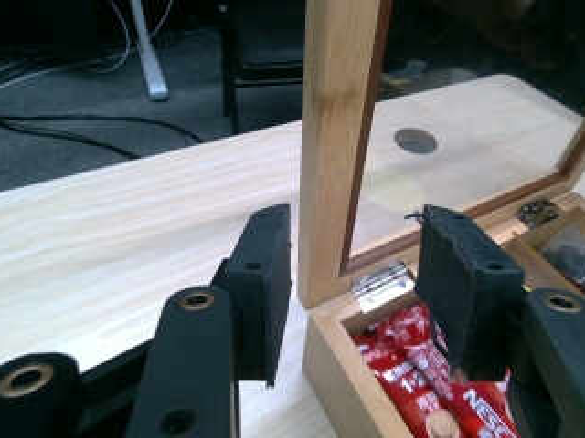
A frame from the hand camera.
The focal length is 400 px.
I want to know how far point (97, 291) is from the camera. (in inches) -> 11.8
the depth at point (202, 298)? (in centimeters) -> 7.3
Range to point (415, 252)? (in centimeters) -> 23.0
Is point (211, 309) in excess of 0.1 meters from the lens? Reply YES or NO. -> NO
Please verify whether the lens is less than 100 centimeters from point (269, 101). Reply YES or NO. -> NO
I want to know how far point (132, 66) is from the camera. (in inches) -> 71.4
